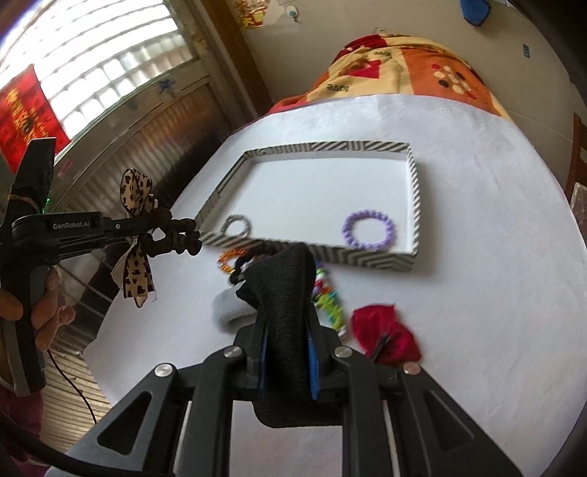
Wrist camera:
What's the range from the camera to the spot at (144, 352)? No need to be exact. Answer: 27 cm
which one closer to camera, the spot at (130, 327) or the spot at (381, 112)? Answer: the spot at (130, 327)
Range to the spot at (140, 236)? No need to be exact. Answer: 20 cm
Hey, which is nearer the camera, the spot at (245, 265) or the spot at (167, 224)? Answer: the spot at (167, 224)
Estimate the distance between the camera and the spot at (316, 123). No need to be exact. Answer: 43 cm
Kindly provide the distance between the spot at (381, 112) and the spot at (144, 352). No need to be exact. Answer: 60 cm
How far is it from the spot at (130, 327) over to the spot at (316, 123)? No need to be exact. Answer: 54 cm
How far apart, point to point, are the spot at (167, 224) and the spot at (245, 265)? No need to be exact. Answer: 12 cm
